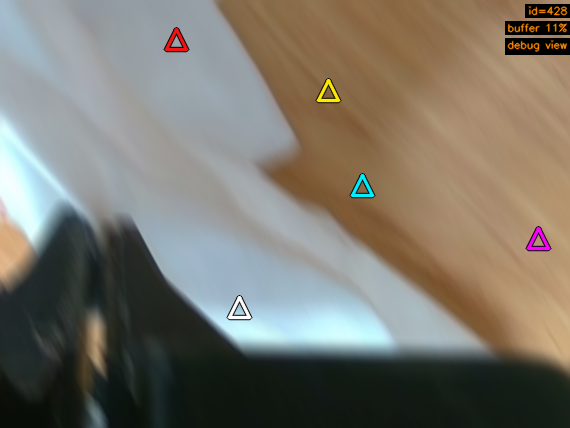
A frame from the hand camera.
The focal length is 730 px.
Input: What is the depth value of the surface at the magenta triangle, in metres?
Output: 0.315 metres
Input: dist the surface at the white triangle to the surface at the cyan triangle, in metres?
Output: 0.120 metres
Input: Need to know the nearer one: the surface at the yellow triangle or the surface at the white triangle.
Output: the surface at the white triangle
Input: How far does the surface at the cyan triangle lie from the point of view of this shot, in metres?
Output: 0.313 metres
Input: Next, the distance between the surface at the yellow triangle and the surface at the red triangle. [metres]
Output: 0.063 metres
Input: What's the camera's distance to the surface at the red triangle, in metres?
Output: 0.287 metres
